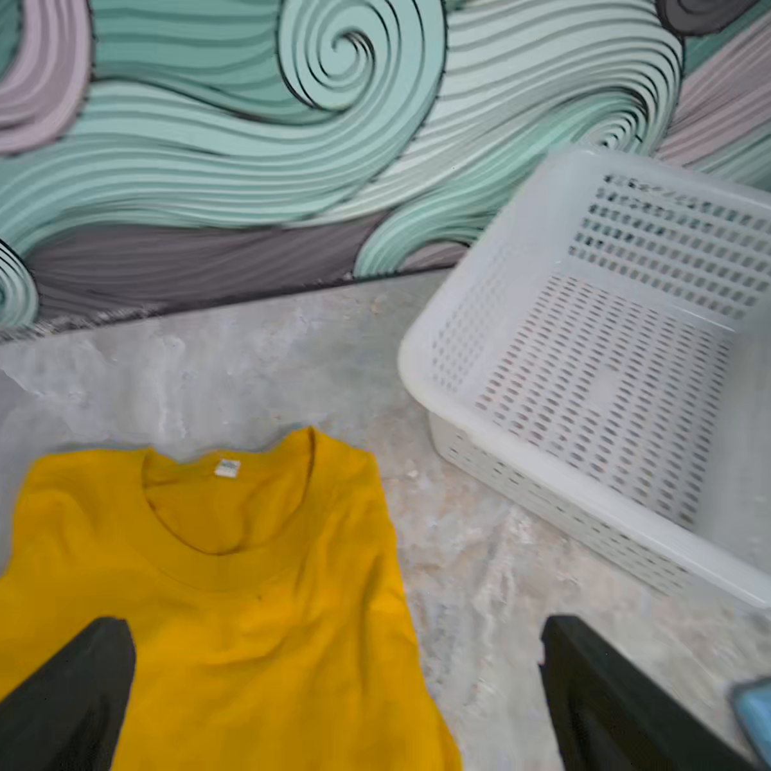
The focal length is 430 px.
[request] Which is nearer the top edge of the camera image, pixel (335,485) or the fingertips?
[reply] pixel (335,485)
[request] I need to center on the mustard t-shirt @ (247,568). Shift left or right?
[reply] left
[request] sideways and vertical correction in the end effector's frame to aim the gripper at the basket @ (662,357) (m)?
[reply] right: 0.294 meters / down: 0.065 meters
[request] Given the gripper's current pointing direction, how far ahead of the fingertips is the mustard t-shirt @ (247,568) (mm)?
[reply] ~132 millimeters
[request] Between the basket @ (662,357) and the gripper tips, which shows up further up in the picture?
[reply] the basket @ (662,357)
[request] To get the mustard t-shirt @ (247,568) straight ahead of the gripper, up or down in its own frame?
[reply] down
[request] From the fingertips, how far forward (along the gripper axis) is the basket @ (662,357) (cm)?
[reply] ~29.6 centimeters
